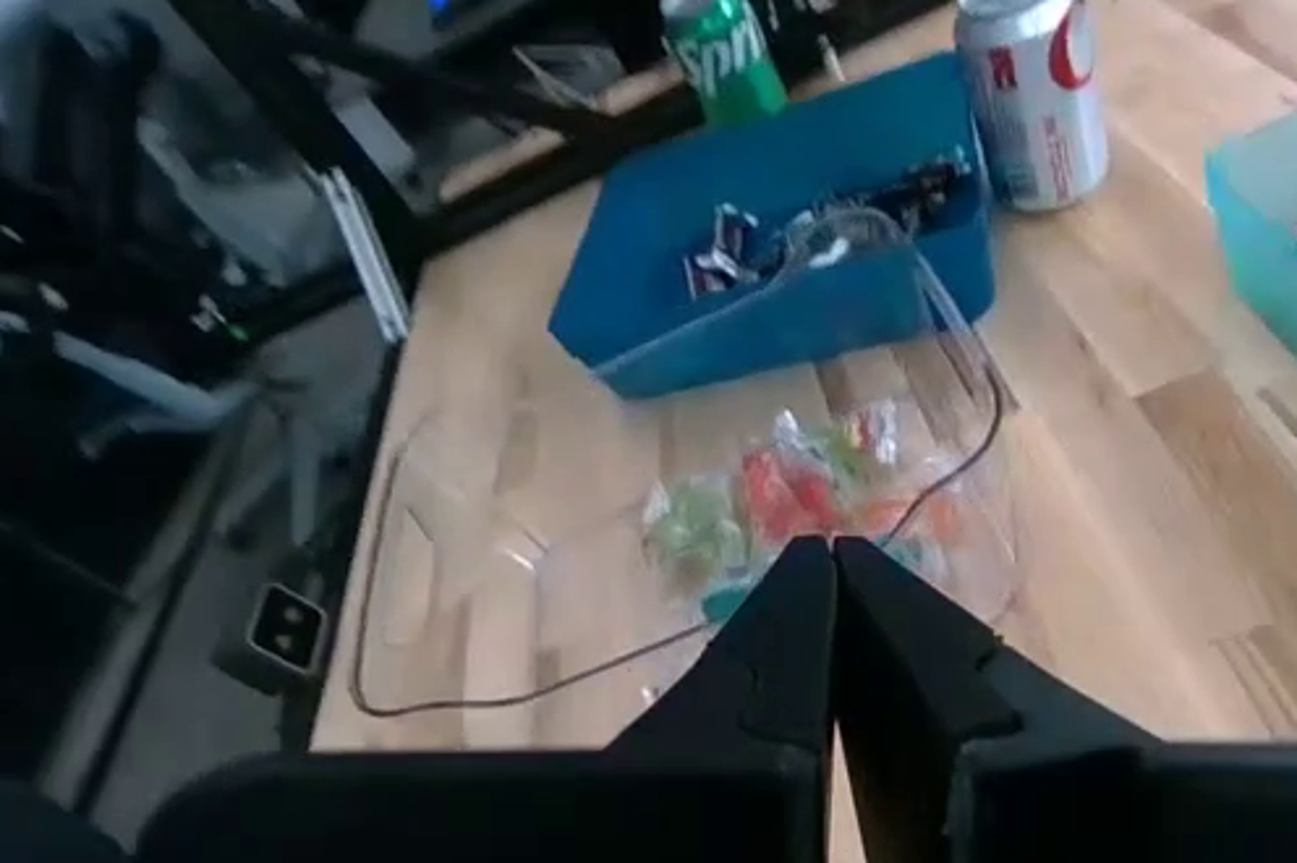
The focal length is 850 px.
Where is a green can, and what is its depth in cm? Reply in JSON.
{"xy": [717, 37], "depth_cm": 59.7}
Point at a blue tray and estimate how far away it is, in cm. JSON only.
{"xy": [665, 343], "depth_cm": 47.9}
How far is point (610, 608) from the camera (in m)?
0.423
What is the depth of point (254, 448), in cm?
242.4
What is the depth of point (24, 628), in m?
1.973
